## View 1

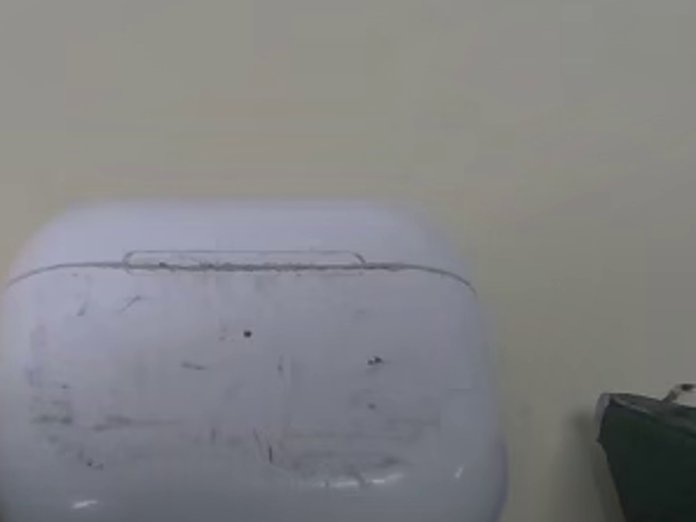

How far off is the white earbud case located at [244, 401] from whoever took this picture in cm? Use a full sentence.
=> The camera is separated from the white earbud case located at [244, 401] by 8.4 cm.
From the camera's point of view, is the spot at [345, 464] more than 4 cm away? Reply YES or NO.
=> YES
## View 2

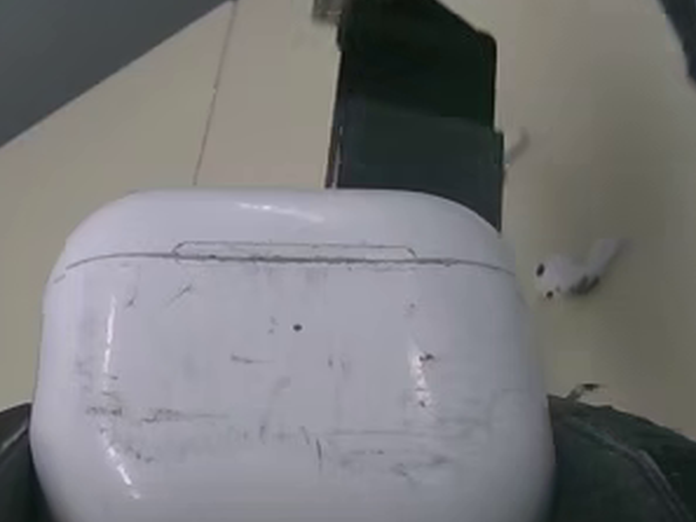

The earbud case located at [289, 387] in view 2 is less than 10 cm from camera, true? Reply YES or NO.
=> YES
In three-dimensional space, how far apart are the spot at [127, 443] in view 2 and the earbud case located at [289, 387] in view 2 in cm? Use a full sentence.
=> distance from the spot at [127, 443] in view 2 to the earbud case located at [289, 387] in view 2 is roughly 1.6 cm
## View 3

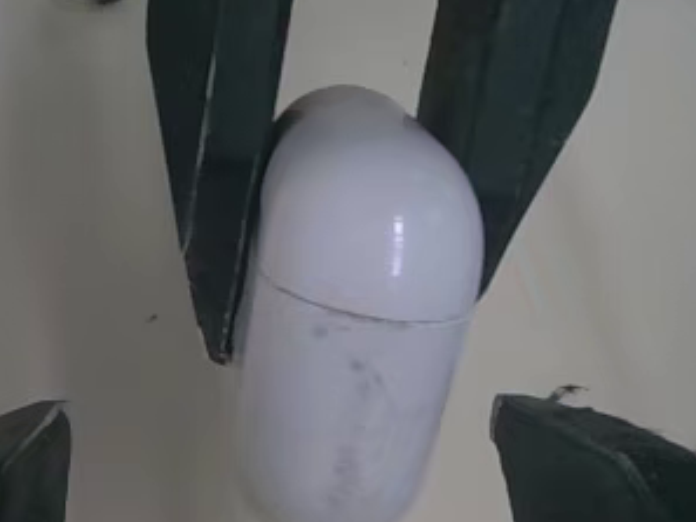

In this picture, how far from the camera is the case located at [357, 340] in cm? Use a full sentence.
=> From the lens, the case located at [357, 340] is about 8.5 cm away.
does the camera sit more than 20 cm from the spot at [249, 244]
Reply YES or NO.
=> NO
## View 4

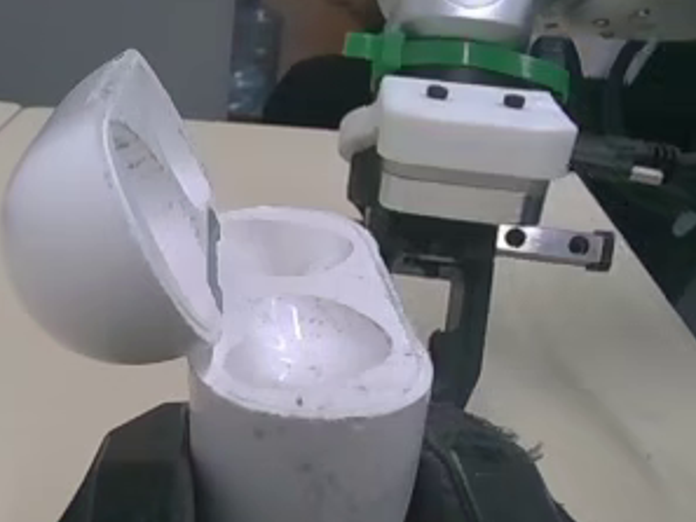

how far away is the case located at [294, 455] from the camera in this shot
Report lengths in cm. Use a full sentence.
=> The depth of the case located at [294, 455] is 7.1 cm.
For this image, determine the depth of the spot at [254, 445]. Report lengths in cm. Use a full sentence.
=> From where the picture was taken, the spot at [254, 445] is about 7.1 cm away.
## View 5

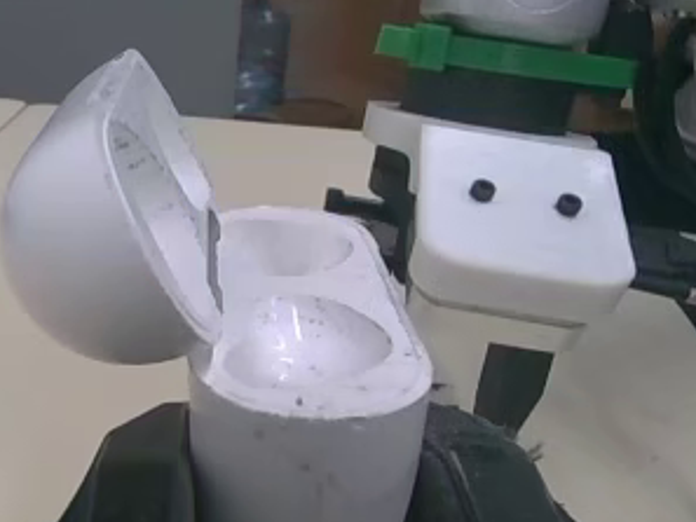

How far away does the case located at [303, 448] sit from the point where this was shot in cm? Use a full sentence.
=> The z-distance from the camera to the case located at [303, 448] is 7.0 cm.
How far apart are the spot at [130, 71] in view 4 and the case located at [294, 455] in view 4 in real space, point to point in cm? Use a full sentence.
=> The vector from the spot at [130, 71] in view 4 to the case located at [294, 455] in view 4 has a length of 3.8 cm.
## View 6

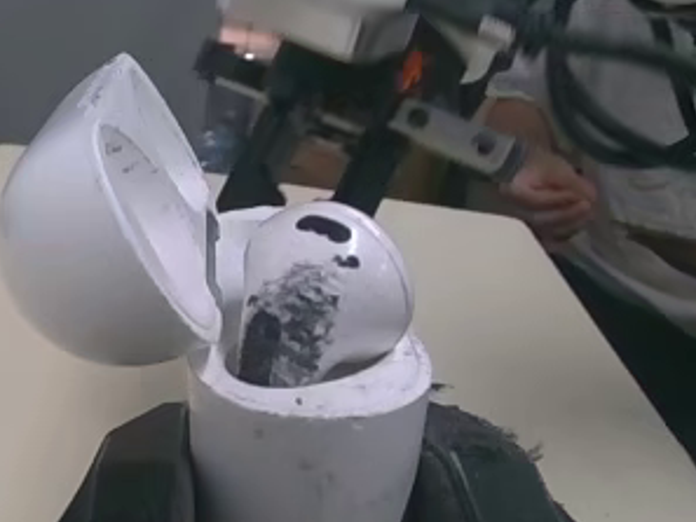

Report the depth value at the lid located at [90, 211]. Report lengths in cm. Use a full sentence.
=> The distance from the camera to the lid located at [90, 211] is 7.3 cm.
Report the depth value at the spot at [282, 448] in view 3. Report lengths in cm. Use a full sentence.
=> The spot at [282, 448] in view 3 sits 8.9 cm from the camera.
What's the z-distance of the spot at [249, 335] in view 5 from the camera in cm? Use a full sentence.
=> Measured from the camera, the spot at [249, 335] in view 5 is 7.8 cm away.
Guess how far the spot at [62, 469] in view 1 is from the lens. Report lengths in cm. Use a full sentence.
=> Measured from the camera, the spot at [62, 469] in view 1 is 8.0 cm away.
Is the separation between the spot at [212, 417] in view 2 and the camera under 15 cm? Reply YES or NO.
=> YES
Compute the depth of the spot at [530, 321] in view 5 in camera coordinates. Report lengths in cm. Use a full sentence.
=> The camera is separated from the spot at [530, 321] in view 5 by 21.3 cm.
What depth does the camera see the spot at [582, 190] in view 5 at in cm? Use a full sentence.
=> The depth of the spot at [582, 190] in view 5 is 22.4 cm.
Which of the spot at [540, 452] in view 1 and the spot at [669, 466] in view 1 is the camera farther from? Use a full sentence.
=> Of the spot at [540, 452] in view 1 and the spot at [669, 466] in view 1, the camera is farther from the spot at [540, 452] in view 1.
